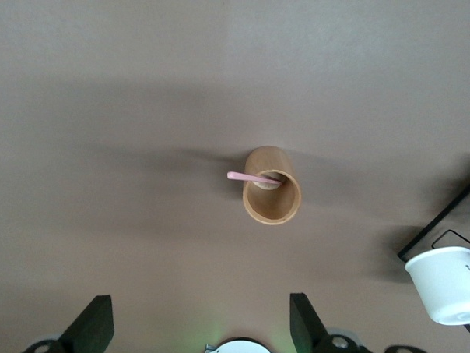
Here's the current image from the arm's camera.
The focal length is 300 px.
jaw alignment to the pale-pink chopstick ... 0.03 m to the right / 0.05 m up
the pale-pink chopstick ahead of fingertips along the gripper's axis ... 0.24 m
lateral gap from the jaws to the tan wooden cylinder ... 0.09 m to the right
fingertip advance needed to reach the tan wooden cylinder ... 0.30 m
